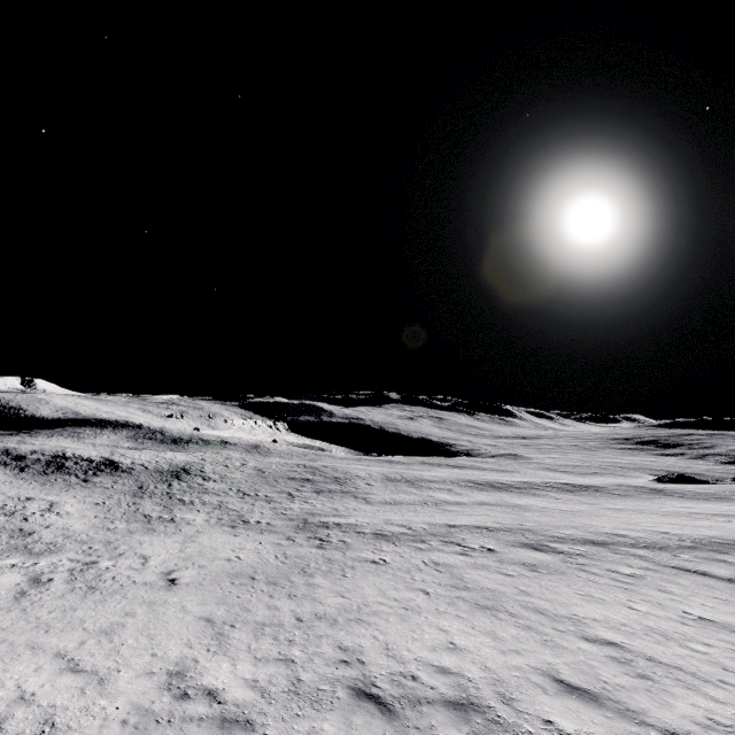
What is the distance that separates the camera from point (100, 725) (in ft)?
20.5

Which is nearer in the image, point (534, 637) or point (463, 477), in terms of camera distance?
point (534, 637)

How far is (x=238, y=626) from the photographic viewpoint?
1014 centimetres

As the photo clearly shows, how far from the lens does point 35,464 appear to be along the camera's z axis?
42562mm

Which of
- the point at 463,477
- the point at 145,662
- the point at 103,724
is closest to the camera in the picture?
the point at 103,724

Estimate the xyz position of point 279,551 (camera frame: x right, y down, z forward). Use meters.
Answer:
(-4.38, 9.19, 18.33)

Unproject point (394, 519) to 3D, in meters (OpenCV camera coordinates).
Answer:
(2.01, 11.31, 27.31)

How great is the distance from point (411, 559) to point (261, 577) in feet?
21.7

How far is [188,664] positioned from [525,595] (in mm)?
10358

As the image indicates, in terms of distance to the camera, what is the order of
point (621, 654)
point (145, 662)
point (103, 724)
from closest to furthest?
point (103, 724), point (145, 662), point (621, 654)

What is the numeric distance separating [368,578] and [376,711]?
7.69 m

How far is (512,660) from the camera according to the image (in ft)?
27.9

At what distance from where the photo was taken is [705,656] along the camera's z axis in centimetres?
883

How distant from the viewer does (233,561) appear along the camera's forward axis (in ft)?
55.3

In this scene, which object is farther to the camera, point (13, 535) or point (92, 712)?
point (13, 535)

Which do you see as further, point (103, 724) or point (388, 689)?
point (388, 689)

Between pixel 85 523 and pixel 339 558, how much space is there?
2002 cm

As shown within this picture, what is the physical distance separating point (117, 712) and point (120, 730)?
0.59 meters

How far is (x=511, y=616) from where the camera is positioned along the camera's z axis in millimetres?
10891

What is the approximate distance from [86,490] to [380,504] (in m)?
27.8

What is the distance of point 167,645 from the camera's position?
355 inches

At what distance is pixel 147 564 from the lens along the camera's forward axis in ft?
54.0

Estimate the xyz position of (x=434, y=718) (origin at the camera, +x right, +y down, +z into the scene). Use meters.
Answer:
(1.20, 6.28, 6.57)
